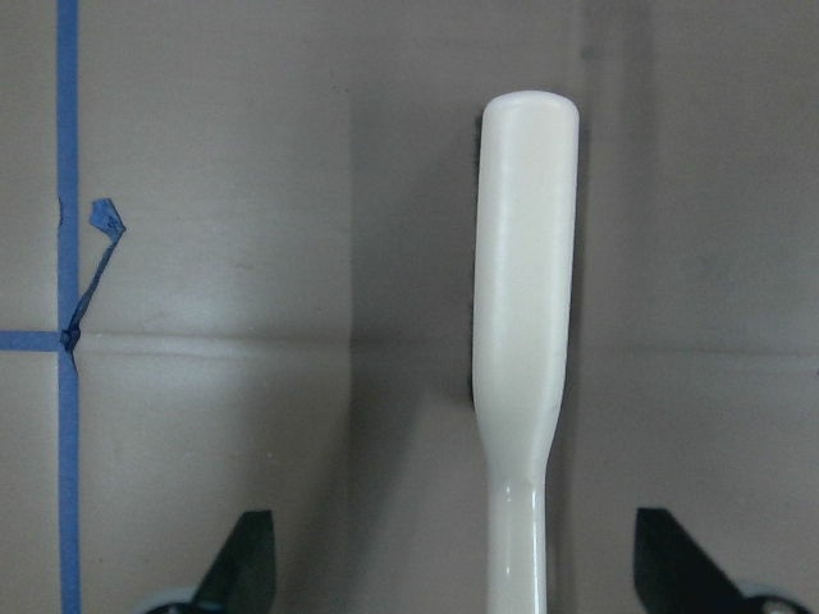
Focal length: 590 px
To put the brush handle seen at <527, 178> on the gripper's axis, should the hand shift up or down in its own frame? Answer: You'd move up.
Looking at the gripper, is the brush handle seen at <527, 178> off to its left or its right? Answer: Right, judging by the image.
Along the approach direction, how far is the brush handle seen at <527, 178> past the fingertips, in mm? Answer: 84 millimeters from the fingertips.
